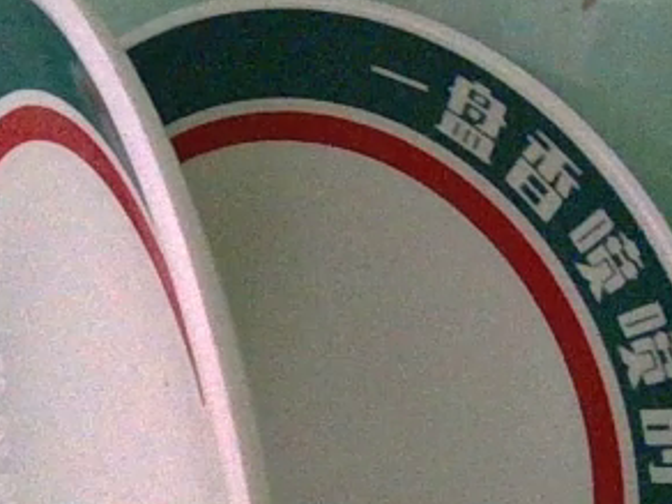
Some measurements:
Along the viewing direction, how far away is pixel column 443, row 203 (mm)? About 159 millimeters
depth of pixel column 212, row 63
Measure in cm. About 17.4 centimeters
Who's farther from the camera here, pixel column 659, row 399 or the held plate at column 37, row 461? The held plate at column 37, row 461
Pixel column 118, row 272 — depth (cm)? About 13.8 centimeters
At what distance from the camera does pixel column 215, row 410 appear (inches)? About 3.0 inches
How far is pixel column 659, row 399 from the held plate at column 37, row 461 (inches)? About 4.4 inches
